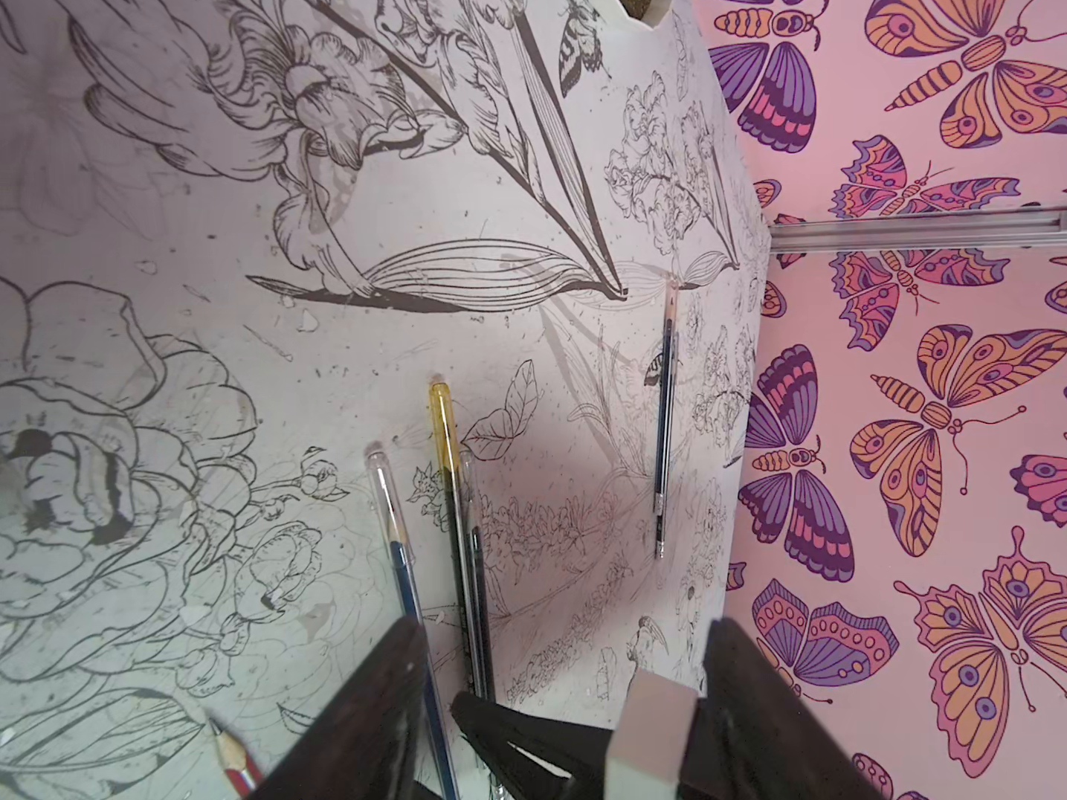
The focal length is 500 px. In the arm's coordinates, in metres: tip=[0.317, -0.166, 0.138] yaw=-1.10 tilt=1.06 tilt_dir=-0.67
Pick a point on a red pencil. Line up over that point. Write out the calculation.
Red pencil: at (235, 758)
Spot straight below the gripper: (234, 508)
Gap right in the image ~ -0.004 m
Gap up in the image ~ -0.081 m
Image right, in the arm's axes = (cos(yaw), sin(yaw)) = (cos(-1.10), sin(-1.10)) = (0.454, -0.891)
Image up, in the arm's axes = (-sin(yaw), cos(yaw)) = (0.891, 0.454)
Move = gap right * image right + gap up * image up = -0.004 * (0.454, -0.891) + (-0.081) * (0.891, 0.454) = (-0.074, -0.033) m
New position = tip + move = (0.317, -0.166) + (-0.074, -0.033) = (0.243, -0.199) m
Distance to move = sqrt((-0.074)**2 + (-0.033)**2) = 0.081 m
Lined up before the move (within 0.02 m)? 0.081 >= 0.02, so no
